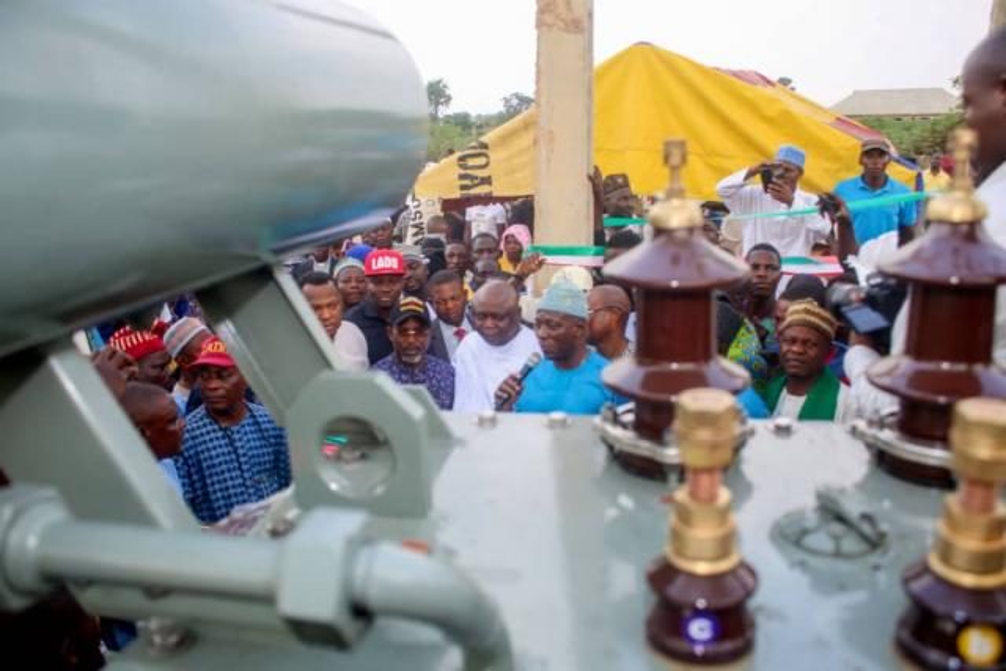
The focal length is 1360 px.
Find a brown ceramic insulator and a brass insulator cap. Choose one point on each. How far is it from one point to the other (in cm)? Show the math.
Brown ceramic insulator: at (673, 329), depth ≈ 148.4 cm
Brass insulator cap: at (959, 186), depth ≈ 142.5 cm
Difference across the image ≈ 32.8 cm
Depth difference = 148.4 - 142.5 = 5.9 cm
Distance = √(difference across the image² + depth difference²) = √(32.8² + 5.9²) = 33.3 cm
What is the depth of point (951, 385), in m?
1.432
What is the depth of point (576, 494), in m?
1.497
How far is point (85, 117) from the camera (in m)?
1.196
